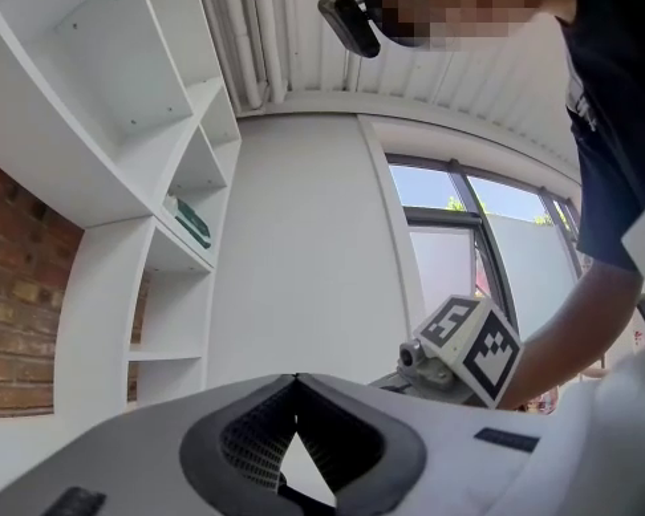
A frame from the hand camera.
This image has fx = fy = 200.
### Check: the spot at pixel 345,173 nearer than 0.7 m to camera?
no

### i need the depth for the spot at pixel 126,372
Maybe 0.195 m.

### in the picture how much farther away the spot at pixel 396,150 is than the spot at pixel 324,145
0.475 m farther.

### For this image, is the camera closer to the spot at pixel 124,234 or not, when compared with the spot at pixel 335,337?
yes

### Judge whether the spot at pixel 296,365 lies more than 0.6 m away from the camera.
yes

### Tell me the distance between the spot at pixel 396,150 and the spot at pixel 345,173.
I get 0.987 m.

